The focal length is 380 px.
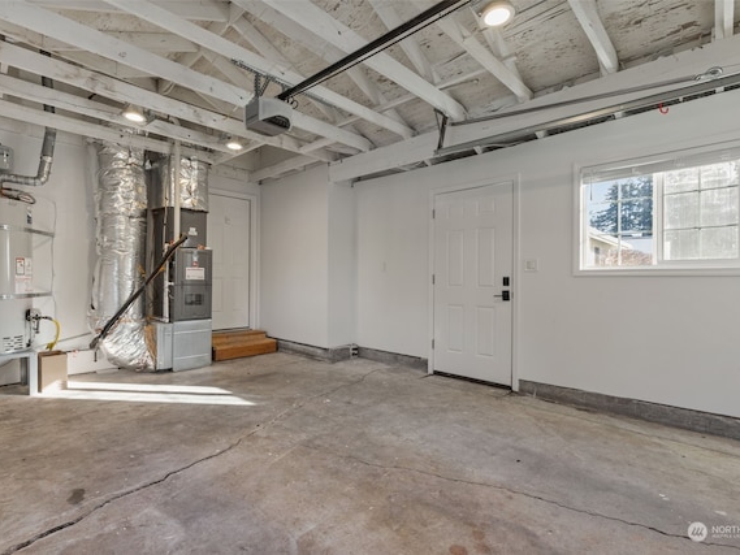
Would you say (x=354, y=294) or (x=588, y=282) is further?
(x=354, y=294)

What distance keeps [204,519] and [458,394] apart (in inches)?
101

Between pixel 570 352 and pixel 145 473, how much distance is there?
342 centimetres

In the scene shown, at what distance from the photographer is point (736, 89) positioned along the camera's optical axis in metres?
2.71

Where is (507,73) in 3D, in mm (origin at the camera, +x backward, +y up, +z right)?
(-3091, 1655, 1117)

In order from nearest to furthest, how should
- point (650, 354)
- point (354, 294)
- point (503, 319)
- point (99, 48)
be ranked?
point (99, 48) < point (650, 354) < point (503, 319) < point (354, 294)

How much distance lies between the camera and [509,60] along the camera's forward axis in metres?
3.10

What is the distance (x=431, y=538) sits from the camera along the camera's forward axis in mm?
1692

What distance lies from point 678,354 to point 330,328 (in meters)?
3.62

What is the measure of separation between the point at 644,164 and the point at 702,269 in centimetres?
94

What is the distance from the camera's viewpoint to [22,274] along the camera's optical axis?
360cm

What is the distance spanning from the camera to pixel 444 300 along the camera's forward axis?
4.45 meters

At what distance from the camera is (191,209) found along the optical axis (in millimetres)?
4587

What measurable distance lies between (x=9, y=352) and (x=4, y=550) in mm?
2640

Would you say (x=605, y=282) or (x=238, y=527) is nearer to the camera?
(x=238, y=527)

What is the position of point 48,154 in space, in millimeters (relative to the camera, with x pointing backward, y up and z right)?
(-3872, 1262, -3280)

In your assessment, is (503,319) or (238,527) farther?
(503,319)

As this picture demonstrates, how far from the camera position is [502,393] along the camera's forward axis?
380cm

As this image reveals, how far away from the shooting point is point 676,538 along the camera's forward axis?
1.73 m

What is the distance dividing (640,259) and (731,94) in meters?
1.29

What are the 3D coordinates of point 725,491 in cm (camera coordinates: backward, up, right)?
(-209, -117, 194)

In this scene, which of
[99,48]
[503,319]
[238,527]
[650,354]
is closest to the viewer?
[238,527]

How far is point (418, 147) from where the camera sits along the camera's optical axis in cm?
416
